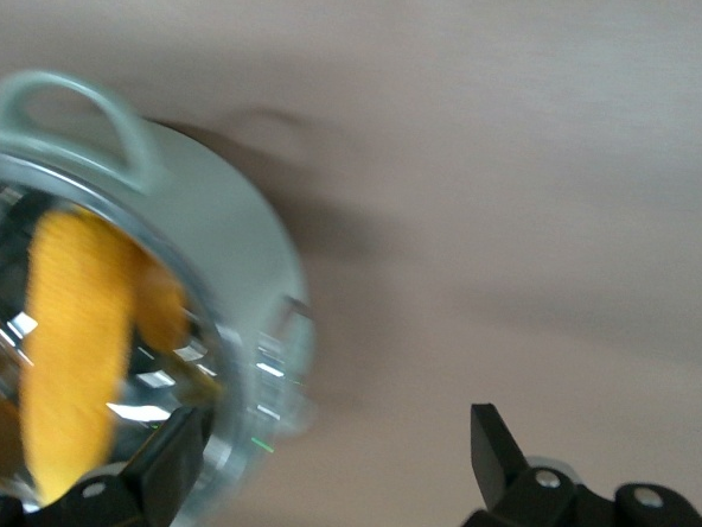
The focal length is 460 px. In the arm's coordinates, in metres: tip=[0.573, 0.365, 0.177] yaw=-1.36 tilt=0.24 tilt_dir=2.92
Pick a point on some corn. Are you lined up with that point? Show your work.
Corn: pixel (82, 277)
Spot straight below the gripper: (375, 245)
Offset right in the picture ≈ -0.140 m
Offset up in the picture ≈ 0.021 m, ignoring height (the point only appears below the landing spot because of the viewpoint)
Picture right, in the arm's axes = (cos(yaw), sin(yaw)) = (cos(-1.36), sin(-1.36)) = (0.209, -0.978)
Picture up, in the arm's axes = (-sin(yaw), cos(yaw)) = (0.978, 0.209)
Move = offset right × picture right + offset up × picture up = -0.140 × (0.209, -0.978) + 0.021 × (0.978, 0.209) = (-0.009, 0.141) m
Goal = tip + move = (0.573, 0.365) + (-0.009, 0.141) = (0.564, 0.506) m
Length of the move = √((-0.009)² + 0.141²) = 0.141 m
Lined up (within 0.02 m)? 0.141 ≥ 0.02, so no
